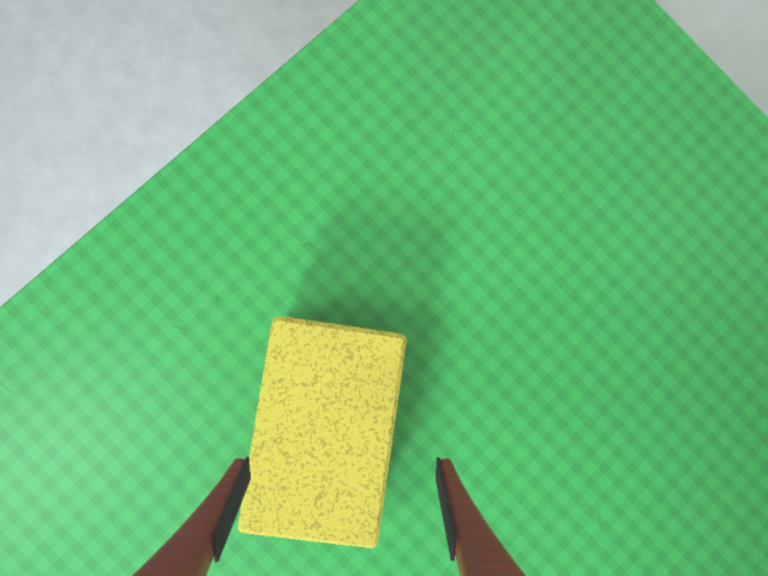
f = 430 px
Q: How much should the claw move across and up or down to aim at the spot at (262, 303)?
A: 0.052 m to the left; 0.025 m up
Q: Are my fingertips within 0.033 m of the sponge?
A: no
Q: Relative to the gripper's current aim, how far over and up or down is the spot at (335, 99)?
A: 0.012 m to the left; 0.136 m up
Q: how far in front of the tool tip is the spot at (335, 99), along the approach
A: 0.148 m
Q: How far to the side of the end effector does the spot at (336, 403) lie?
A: 0.007 m to the left
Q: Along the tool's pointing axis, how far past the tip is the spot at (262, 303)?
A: 0.104 m
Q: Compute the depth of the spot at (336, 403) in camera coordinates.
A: 0.202 m
